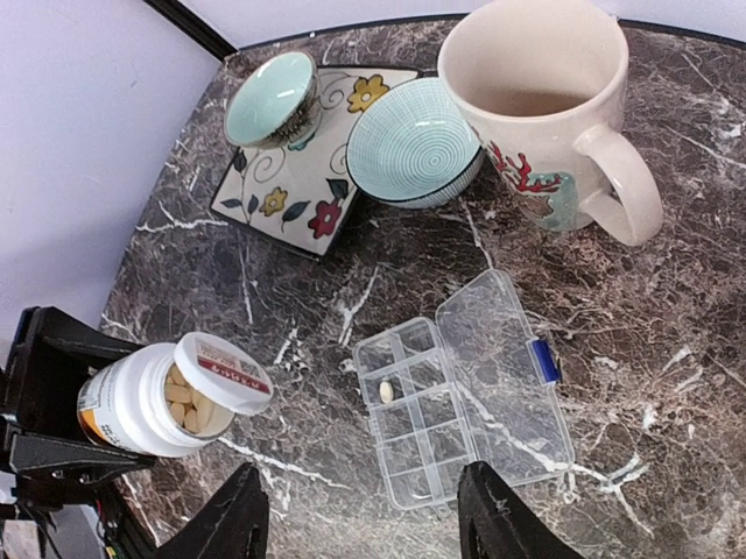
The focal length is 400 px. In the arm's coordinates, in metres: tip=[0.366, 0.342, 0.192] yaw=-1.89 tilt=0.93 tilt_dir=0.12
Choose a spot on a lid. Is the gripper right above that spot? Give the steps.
Lid: pixel (213, 366)
Going straight down, the gripper lands at: (498, 441)
Offset right in the image ≈ -0.057 m
Offset up in the image ≈ 0.034 m
Image right, in the arm's axes = (cos(yaw), sin(yaw)) = (cos(-1.89), sin(-1.89)) = (-0.314, -0.949)
Image up, in the arm's axes = (-sin(yaw), cos(yaw)) = (0.949, -0.314)
Move = offset right × image right + offset up × image up = -0.057 × (-0.314, -0.949) + 0.034 × (0.949, -0.314) = (0.050, 0.043) m
Target = tip + move = (0.366, 0.342) + (0.050, 0.043) = (0.416, 0.385) m
Length of the move = √(0.050² + 0.043²) = 0.066 m
Lined up (within 0.02 m)? 0.066 ≥ 0.02, so no
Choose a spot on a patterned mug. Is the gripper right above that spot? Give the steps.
Patterned mug: pixel (532, 70)
Going straight down, the gripper lands at: (498, 441)
Offset right in the image ≈ 0.069 m
Offset up in the image ≈ 0.200 m
Image right, in the arm's axes = (cos(yaw), sin(yaw)) = (cos(-1.89), sin(-1.89)) = (-0.314, -0.949)
Image up, in the arm's axes = (-sin(yaw), cos(yaw)) = (0.949, -0.314)
Move = offset right × image right + offset up × image up = 0.069 × (-0.314, -0.949) + 0.200 × (0.949, -0.314) = (0.168, -0.128) m
Target = tip + move = (0.366, 0.342) + (0.168, -0.128) = (0.534, 0.214) m
Length of the move = √(0.168² + (-0.128)²) = 0.211 m
Lined up (within 0.02 m)? 0.211 ≥ 0.02, so no
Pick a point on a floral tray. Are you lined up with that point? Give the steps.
Floral tray: pixel (294, 192)
Going straight down, the gripper lands at: (498, 441)
Offset right in the image ≈ -0.173 m
Offset up in the image ≈ 0.236 m
Image right, in the arm's axes = (cos(yaw), sin(yaw)) = (cos(-1.89), sin(-1.89)) = (-0.314, -0.949)
Image up, in the arm's axes = (-sin(yaw), cos(yaw)) = (0.949, -0.314)
Move = offset right × image right + offset up × image up = -0.173 × (-0.314, -0.949) + 0.236 × (0.949, -0.314) = (0.278, 0.090) m
Target = tip + move = (0.366, 0.342) + (0.278, 0.090) = (0.644, 0.432) m
Length of the move = √(0.278² + 0.090²) = 0.292 m
Lined up (within 0.02 m)? 0.292 ≥ 0.02, so no
